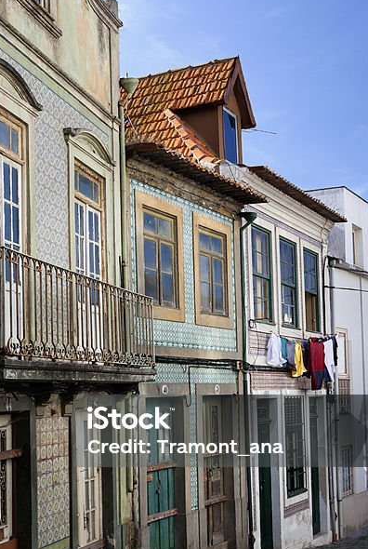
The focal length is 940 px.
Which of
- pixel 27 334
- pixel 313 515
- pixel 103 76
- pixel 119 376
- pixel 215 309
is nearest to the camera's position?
pixel 27 334

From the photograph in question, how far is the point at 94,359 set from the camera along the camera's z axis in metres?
10.6

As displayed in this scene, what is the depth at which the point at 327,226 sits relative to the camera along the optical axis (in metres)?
23.6

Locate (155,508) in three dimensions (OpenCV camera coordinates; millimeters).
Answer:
(-429, 3522, 14225)

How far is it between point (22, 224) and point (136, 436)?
445cm

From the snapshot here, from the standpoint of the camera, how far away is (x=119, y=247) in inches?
514

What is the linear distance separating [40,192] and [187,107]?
8.09 metres

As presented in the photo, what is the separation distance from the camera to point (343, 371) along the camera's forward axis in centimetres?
2521

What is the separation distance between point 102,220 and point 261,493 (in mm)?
8040

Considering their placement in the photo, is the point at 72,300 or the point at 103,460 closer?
the point at 72,300

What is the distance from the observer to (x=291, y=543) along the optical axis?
65.0 feet

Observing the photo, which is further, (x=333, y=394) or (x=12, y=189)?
(x=333, y=394)

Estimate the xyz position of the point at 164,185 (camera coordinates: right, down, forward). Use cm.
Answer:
(-30, -139, 1476)

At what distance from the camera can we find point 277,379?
19.4m

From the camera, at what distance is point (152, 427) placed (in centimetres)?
1435

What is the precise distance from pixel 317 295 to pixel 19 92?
46.0 ft

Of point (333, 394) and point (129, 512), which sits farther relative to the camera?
point (333, 394)

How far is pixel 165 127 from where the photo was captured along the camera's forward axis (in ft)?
56.9

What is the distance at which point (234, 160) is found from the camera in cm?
1883

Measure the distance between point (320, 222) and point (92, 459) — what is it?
1213 centimetres

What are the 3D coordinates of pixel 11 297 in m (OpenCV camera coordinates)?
(-1.64, 0.22, 8.90)

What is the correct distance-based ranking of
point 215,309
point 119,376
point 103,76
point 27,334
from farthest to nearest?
point 215,309 > point 103,76 > point 119,376 > point 27,334

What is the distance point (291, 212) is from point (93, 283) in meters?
9.98
